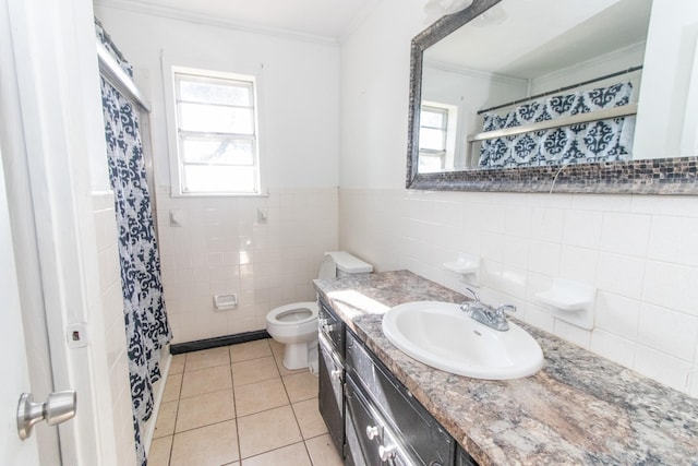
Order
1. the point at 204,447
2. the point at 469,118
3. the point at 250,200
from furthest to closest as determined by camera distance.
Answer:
the point at 250,200 → the point at 204,447 → the point at 469,118

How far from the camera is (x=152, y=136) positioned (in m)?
2.15

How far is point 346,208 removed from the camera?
255 cm

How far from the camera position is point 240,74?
7.61 ft

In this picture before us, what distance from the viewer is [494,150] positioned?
1.20m

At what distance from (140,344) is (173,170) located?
4.26 ft

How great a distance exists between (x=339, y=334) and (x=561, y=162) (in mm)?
1018

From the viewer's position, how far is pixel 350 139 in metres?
2.42

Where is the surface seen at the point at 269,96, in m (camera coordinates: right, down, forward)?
(-0.63, -1.08, 2.41)

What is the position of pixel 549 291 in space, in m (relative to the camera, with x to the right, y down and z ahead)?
(0.65, 0.19, 0.99)

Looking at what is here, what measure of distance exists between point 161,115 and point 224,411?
203cm

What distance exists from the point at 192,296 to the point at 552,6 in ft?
8.69

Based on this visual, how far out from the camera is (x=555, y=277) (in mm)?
993

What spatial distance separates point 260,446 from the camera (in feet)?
5.16

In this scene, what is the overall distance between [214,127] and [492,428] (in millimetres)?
2547

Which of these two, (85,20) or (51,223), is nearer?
(51,223)

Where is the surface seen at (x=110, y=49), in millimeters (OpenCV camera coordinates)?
(-1082, -832, 1383)

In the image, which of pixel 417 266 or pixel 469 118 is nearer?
pixel 469 118

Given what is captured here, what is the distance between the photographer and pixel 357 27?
7.23 ft

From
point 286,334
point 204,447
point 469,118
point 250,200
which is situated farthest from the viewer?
point 250,200

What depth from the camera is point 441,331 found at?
1169mm

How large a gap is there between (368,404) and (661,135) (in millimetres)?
1148
